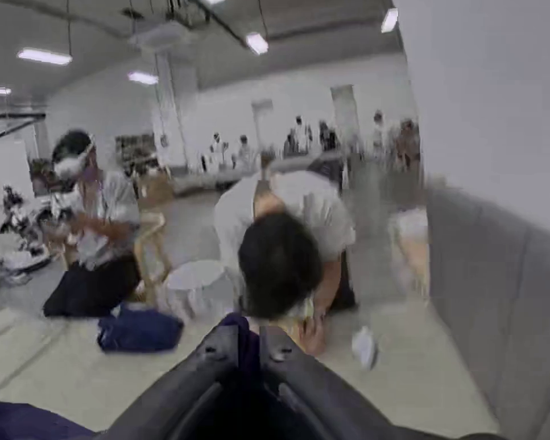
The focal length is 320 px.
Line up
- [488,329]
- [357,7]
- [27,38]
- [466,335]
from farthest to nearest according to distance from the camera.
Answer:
[357,7] > [27,38] > [466,335] > [488,329]

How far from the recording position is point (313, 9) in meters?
8.411

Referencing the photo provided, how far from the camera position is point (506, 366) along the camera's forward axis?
0.441m

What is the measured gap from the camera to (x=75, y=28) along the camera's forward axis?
6496 millimetres

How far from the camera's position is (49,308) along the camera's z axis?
121.9 cm

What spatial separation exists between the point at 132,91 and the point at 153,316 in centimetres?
1042.2

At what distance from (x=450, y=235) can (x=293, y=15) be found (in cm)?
1001.1

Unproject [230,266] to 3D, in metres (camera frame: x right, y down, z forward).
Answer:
(-0.150, 0.162, 1.097)

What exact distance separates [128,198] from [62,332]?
0.756 meters

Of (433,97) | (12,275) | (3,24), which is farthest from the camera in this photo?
(3,24)

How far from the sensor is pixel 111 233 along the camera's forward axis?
4.670ft

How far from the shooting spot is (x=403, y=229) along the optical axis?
288.5 centimetres

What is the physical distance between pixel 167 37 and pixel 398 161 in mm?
5406

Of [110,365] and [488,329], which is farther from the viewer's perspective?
[110,365]

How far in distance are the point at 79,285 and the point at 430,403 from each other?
1.432m

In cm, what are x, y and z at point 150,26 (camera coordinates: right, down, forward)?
(-214.0, -334.8, 466.4)

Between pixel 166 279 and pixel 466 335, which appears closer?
pixel 466 335

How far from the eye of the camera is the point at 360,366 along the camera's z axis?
745 millimetres

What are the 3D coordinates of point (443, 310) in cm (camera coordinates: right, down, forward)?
(46.3, 25.5, 80.1)

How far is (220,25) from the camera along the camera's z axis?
5.967 m

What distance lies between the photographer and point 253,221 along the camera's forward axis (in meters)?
0.936

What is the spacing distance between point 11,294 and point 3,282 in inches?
21.91

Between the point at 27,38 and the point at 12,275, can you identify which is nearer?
the point at 12,275
